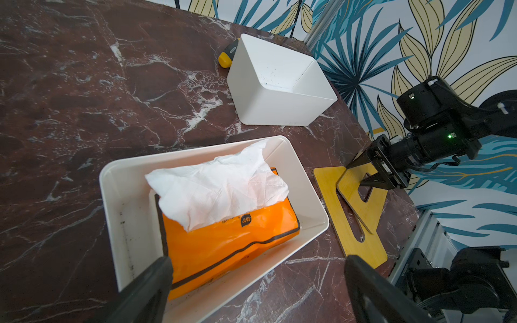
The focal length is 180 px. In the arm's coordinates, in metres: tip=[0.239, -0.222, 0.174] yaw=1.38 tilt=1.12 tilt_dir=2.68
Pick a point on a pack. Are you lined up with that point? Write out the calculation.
Pack: pixel (224, 246)
Going straight down, the gripper lands at: (210, 273)
Error right in the image ≈ 0.007 m
Error up in the image ≈ 0.021 m
Image right, in the arm's axes = (cos(yaw), sin(yaw)) = (cos(1.38), sin(1.38)) = (0.190, 0.982)
Image up, in the arm's axes = (-sin(yaw), cos(yaw)) = (-0.982, 0.190)
Move = error right · image right + error up · image up = 0.007 · (0.190, 0.982) + 0.021 · (-0.982, 0.190) = (-0.019, 0.011) m
New position = tip + move = (0.239, -0.222) + (-0.019, 0.011) = (0.220, -0.211) m
Length of the move = √((-0.019)² + 0.011²) = 0.022 m
Lined up (within 0.02 m)? 0.022 ≥ 0.02, so no
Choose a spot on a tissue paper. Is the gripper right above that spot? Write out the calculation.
Tissue paper: pixel (217, 190)
Going straight down, the gripper lands at: (210, 273)
Error right in the image ≈ -0.008 m, ignoring height (the point only appears right of the landing spot because of the viewpoint)
Error up in the image ≈ 0.066 m
Image right, in the arm's axes = (cos(yaw), sin(yaw)) = (cos(1.38), sin(1.38)) = (0.190, 0.982)
Image up, in the arm's axes = (-sin(yaw), cos(yaw)) = (-0.982, 0.190)
Move = error right · image right + error up · image up = -0.008 · (0.190, 0.982) + 0.066 · (-0.982, 0.190) = (-0.066, 0.005) m
New position = tip + move = (0.239, -0.222) + (-0.066, 0.005) = (0.173, -0.217) m
Length of the move = √((-0.066)² + 0.005²) = 0.066 m
Lined up (within 0.02 m)? 0.066 ≥ 0.02, so no
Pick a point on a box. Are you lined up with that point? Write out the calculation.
Box: pixel (131, 223)
Going straight down, the gripper lands at: (210, 273)
Error right in the image ≈ -0.078 m
Error up in the image ≈ 0.049 m
Image right, in the arm's axes = (cos(yaw), sin(yaw)) = (cos(1.38), sin(1.38)) = (0.190, 0.982)
Image up, in the arm's axes = (-sin(yaw), cos(yaw)) = (-0.982, 0.190)
Move = error right · image right + error up · image up = -0.078 · (0.190, 0.982) + 0.049 · (-0.982, 0.190) = (-0.063, -0.067) m
New position = tip + move = (0.239, -0.222) + (-0.063, -0.067) = (0.176, -0.289) m
Length of the move = √((-0.063)² + (-0.067)²) = 0.092 m
Lined up (within 0.02 m)? 0.092 ≥ 0.02, so no
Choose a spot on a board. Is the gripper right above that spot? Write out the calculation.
Board: pixel (361, 212)
Going straight down, the gripper lands at: (210, 273)
Error right in the image ≈ 0.352 m
Error up in the image ≈ 0.126 m
Image right, in the arm's axes = (cos(yaw), sin(yaw)) = (cos(1.38), sin(1.38)) = (0.190, 0.982)
Image up, in the arm's axes = (-sin(yaw), cos(yaw)) = (-0.982, 0.190)
Move = error right · image right + error up · image up = 0.352 · (0.190, 0.982) + 0.126 · (-0.982, 0.190) = (-0.057, 0.370) m
New position = tip + move = (0.239, -0.222) + (-0.057, 0.370) = (0.182, 0.148) m
Length of the move = √((-0.057)² + 0.370²) = 0.374 m
Lined up (within 0.02 m)? 0.374 ≥ 0.02, so no
